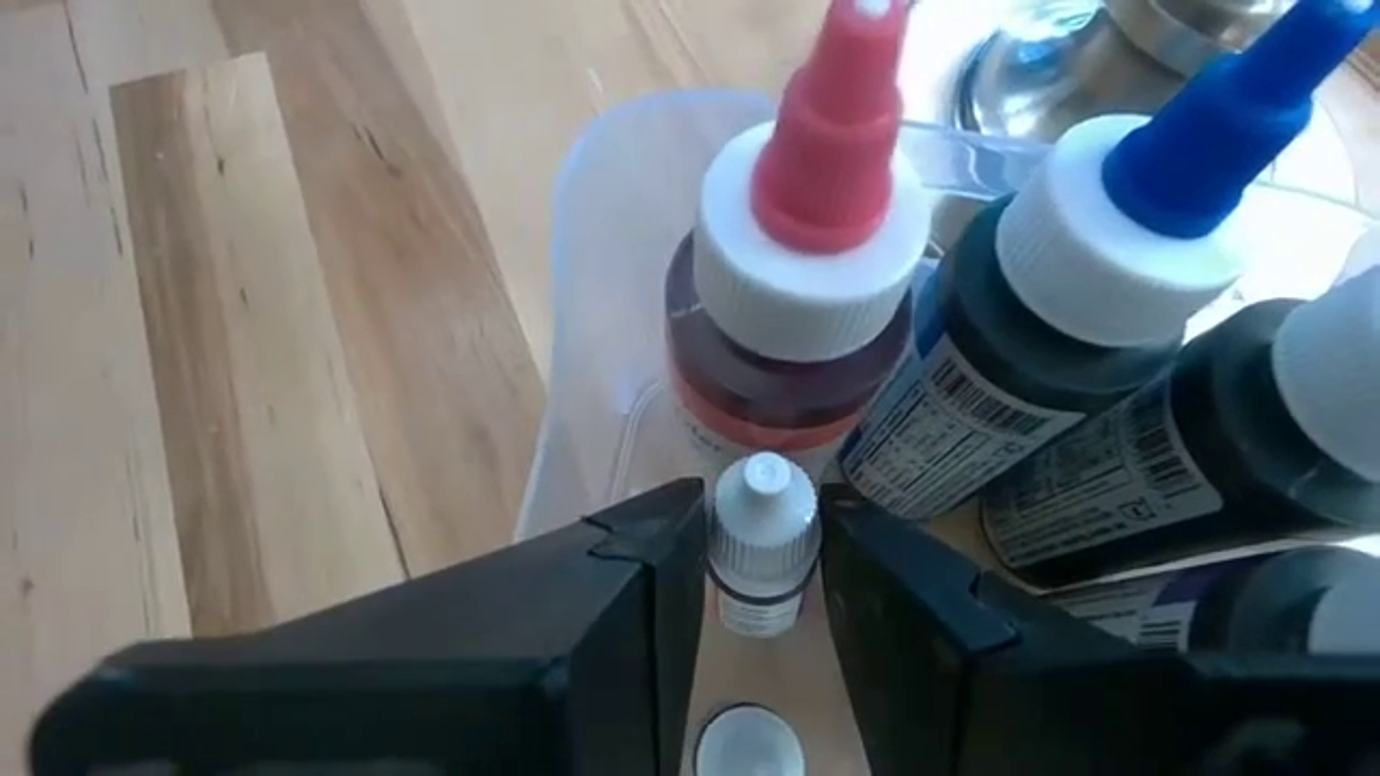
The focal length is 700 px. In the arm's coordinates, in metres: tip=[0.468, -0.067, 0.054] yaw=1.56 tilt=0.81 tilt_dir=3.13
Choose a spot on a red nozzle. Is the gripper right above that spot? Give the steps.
Red nozzle: at (835, 162)
Spot straight below the gripper: (770, 507)
Gap right in the image ≈ 0.003 m
Gap up in the image ≈ 0.021 m
Image right, in the arm's axes = (cos(yaw), sin(yaw)) = (cos(1.56), sin(1.56)) = (0.011, 1.000)
Image up, in the arm's axes = (-sin(yaw), cos(yaw)) = (-1.000, 0.011)
Move = gap right · image right + gap up · image up = 0.003 · (0.011, 1.000) + 0.021 · (-1.000, 0.011) = (-0.021, 0.003) m
Target = tip + move = (0.468, -0.067) + (-0.021, 0.003) = (0.447, -0.064) m
Length of the move = √((-0.021)² + 0.003²) = 0.021 m
Lined up (within 0.02 m)? 0.021 ≥ 0.02, so no
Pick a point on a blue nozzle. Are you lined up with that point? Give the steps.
Blue nozzle: at (1208, 156)
Spot straight below the gripper: (770, 507)
Gap right in the image ≈ 0.042 m
Gap up in the image ≈ 0.022 m
Image right, in the arm's axes = (cos(yaw), sin(yaw)) = (cos(1.56), sin(1.56)) = (0.011, 1.000)
Image up, in the arm's axes = (-sin(yaw), cos(yaw)) = (-1.000, 0.011)
Move = gap right · image right + gap up · image up = 0.042 · (0.011, 1.000) + 0.022 · (-1.000, 0.011) = (-0.022, 0.042) m
Target = tip + move = (0.468, -0.067) + (-0.022, 0.042) = (0.446, -0.025) m
Length of the move = √((-0.022)² + 0.042²) = 0.047 m
Lined up (within 0.02 m)? 0.047 ≥ 0.02, so no
